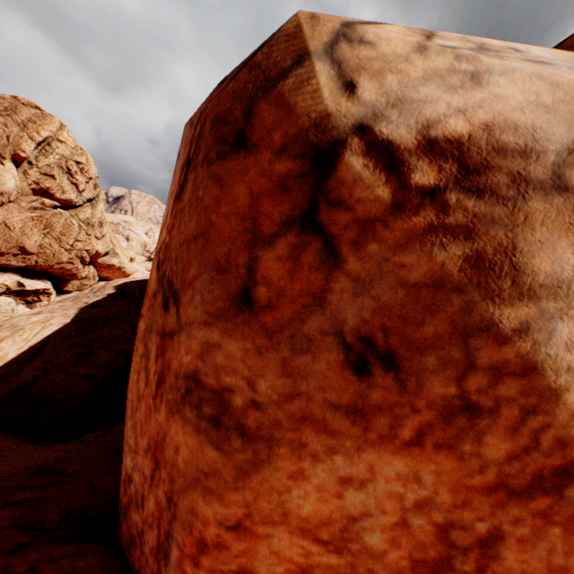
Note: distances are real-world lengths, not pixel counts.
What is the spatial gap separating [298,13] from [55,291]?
192 ft

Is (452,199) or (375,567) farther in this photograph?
(375,567)

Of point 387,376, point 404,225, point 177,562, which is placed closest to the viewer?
point 404,225

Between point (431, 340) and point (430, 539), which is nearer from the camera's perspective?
point (431, 340)

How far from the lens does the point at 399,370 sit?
7.04ft

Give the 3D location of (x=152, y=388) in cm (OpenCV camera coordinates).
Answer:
(-174, 132, 372)

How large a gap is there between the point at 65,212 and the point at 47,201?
3354 mm

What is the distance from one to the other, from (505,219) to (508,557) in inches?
102

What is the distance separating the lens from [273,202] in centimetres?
224

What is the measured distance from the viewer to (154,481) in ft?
11.7

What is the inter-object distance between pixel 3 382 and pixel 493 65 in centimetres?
1471

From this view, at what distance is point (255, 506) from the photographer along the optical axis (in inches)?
101

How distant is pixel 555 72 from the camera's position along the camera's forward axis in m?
2.49

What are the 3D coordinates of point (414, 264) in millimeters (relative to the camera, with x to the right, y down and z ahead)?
(893, -160, 2006)

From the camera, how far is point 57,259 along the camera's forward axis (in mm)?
41438

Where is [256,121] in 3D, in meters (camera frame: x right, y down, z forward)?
(-0.25, -1.32, 2.28)

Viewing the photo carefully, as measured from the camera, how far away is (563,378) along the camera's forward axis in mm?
1971

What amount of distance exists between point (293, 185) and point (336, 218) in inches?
16.7

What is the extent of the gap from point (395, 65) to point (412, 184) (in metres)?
1.05

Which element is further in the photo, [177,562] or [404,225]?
[177,562]

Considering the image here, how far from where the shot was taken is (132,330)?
40.2ft

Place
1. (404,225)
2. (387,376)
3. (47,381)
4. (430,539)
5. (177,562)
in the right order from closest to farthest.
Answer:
(404,225)
(387,376)
(430,539)
(177,562)
(47,381)

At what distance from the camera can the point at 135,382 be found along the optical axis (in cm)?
437
